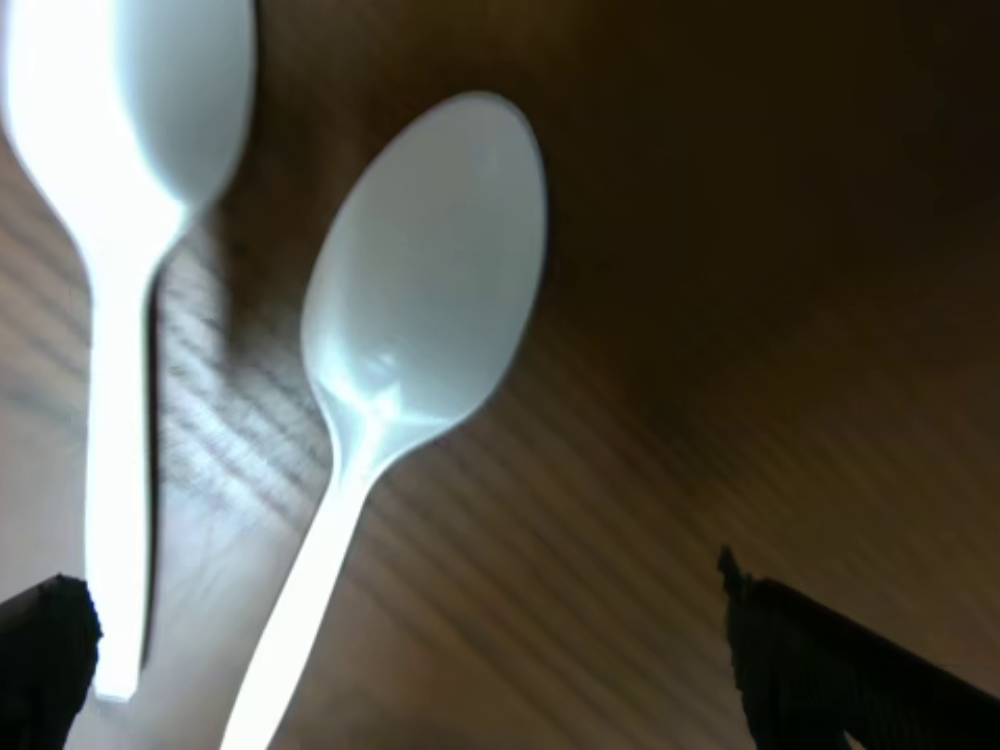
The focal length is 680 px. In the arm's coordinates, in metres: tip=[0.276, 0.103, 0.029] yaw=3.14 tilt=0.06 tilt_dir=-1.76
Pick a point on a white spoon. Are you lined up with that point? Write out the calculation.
White spoon: at (426, 278)
Where the gripper would land: (398, 469)
Offset right in the image ≈ 0.005 m
Offset up in the image ≈ 0.038 m
Image right, in the arm's axes = (cos(yaw), sin(yaw)) = (cos(3.14), sin(3.14)) = (-1.000, 0.002)
Image up, in the arm's axes = (-sin(yaw), cos(yaw)) = (-0.002, -1.000)
Move = offset right × image right + offset up × image up = 0.005 × (-1.000, 0.002) + 0.038 × (-0.002, -1.000) = (-0.005, -0.038) m
Target = tip + move = (0.276, 0.103) + (-0.005, -0.038) = (0.271, 0.065) m
Distance to move = √((-0.005)² + (-0.038)²) = 0.038 m
Lined up (within 0.02 m)? 0.038 ≥ 0.02, so no
